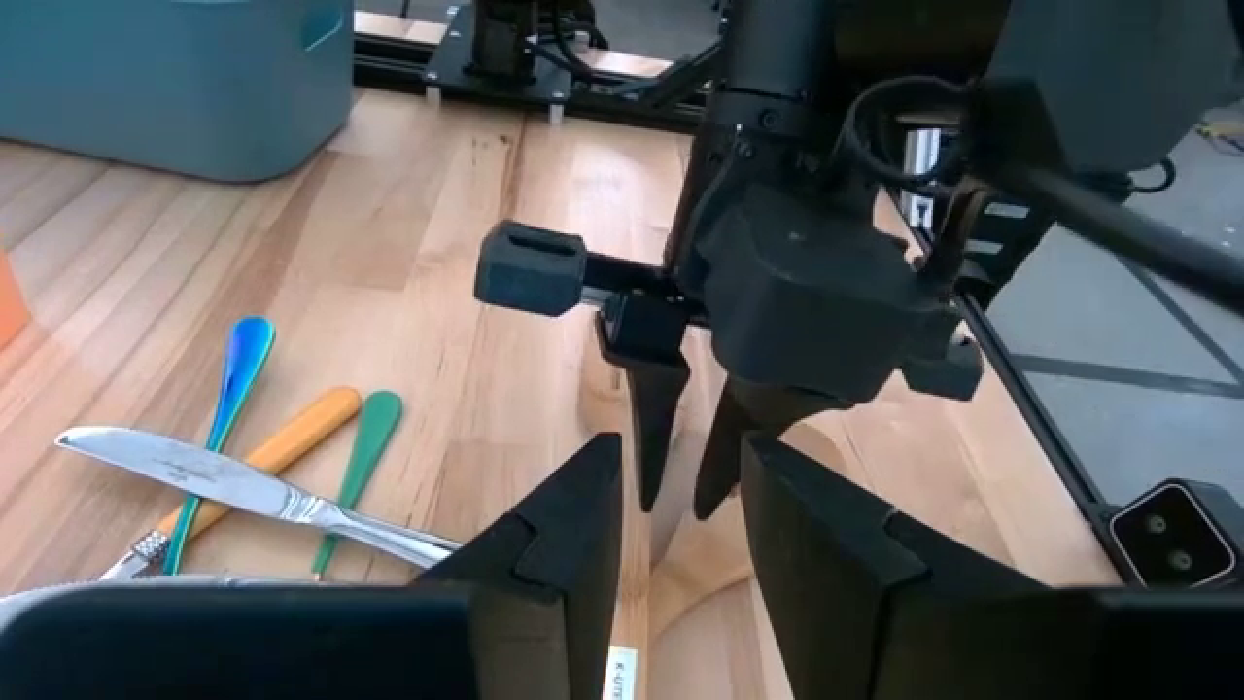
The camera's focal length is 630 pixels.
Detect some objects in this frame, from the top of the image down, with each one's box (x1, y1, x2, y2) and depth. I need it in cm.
blue plastic bin: [0, 0, 354, 181], 36.3 cm
orange object: [0, 251, 29, 348], 30.0 cm
blue green spoon: [163, 317, 274, 576], 29.8 cm
orange handled utensil: [99, 387, 362, 579], 29.6 cm
green handled utensil: [313, 391, 402, 581], 30.1 cm
silver butter knife: [56, 426, 461, 568], 25.1 cm

